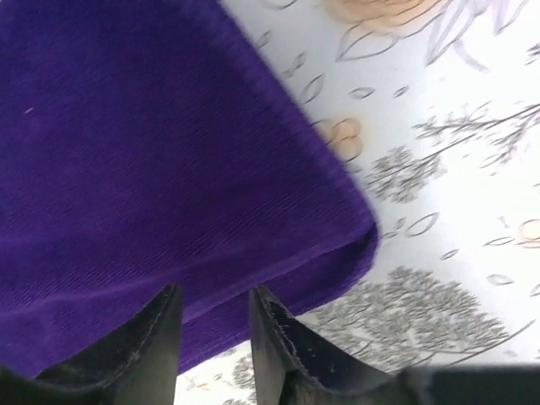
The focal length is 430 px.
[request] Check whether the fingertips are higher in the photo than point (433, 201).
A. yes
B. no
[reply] B
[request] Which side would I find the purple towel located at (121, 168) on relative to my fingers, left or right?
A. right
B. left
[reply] B
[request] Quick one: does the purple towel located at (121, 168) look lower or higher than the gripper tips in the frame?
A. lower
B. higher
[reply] B
